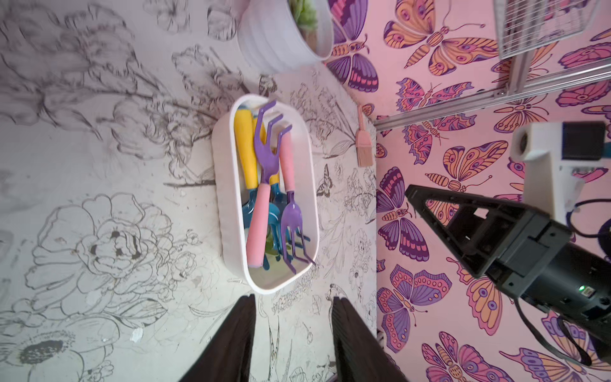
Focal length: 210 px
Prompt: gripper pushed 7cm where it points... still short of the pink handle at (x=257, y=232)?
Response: Yes

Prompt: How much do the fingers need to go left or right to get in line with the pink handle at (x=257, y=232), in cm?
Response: Left by 4.8cm

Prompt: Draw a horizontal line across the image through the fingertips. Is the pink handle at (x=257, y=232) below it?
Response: No

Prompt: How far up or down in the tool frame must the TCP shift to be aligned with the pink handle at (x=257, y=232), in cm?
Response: Down by 8.4cm

